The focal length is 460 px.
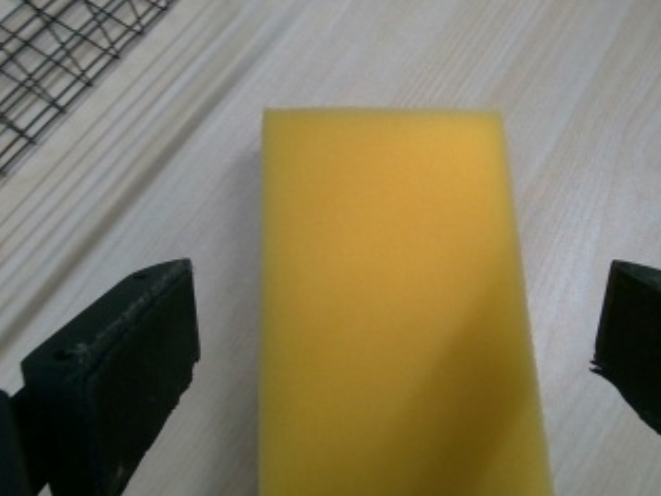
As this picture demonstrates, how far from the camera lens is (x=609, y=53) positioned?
173 mm

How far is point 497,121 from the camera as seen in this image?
0.424ft

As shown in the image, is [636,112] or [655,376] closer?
[655,376]

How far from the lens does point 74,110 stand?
160 millimetres

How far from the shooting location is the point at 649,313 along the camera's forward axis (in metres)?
0.075

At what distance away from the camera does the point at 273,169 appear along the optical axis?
0.124 m

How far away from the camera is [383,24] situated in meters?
0.173

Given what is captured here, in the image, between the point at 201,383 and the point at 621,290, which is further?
the point at 201,383

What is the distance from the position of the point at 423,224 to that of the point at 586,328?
2.90 inches

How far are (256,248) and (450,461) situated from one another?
0.279 ft

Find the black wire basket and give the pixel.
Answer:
[5,91]

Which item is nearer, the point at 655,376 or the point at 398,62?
the point at 655,376

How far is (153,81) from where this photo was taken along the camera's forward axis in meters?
0.164

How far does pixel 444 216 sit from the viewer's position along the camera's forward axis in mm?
122

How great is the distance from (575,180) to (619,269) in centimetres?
8.9

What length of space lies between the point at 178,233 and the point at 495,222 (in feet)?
0.322

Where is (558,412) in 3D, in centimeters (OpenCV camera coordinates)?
(7.3, 5.3, 14.1)

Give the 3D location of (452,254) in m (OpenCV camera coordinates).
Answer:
(0.032, 0.002, 0.120)

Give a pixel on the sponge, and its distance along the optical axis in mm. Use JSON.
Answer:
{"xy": [395, 313], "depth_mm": 115}
